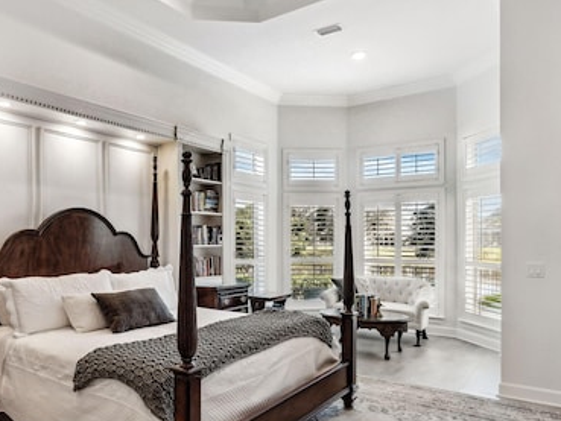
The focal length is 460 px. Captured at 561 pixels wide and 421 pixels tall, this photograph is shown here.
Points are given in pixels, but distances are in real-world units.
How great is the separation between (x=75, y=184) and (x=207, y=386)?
2.57 m

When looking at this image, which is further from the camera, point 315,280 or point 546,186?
point 315,280

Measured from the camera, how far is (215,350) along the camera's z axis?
8.29 ft

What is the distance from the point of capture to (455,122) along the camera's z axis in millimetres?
6827

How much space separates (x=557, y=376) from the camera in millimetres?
3974

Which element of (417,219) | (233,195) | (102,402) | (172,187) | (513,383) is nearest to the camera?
(102,402)

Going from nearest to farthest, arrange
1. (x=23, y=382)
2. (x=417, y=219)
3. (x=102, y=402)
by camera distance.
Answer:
(x=102, y=402) < (x=23, y=382) < (x=417, y=219)

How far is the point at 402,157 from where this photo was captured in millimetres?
7115

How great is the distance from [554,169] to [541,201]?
263 mm

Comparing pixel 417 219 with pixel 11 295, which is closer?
pixel 11 295

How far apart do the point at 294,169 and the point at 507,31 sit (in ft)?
11.1

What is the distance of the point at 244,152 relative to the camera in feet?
20.6

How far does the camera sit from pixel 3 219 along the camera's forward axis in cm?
343

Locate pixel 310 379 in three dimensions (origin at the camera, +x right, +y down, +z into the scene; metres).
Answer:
(0.20, 1.19, 3.23)

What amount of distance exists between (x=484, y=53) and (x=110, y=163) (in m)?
4.57

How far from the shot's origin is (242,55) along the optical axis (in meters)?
5.57

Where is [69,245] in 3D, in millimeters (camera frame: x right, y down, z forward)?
(-1841, 301, 3791)

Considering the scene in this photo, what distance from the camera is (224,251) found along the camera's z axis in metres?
5.59

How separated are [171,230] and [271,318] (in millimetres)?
1857

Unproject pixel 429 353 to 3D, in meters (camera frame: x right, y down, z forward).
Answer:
(1.71, 1.70, 5.65)

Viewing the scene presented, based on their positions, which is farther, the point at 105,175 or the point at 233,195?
the point at 233,195

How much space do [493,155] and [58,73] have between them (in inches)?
201

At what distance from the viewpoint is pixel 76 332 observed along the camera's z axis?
303 centimetres
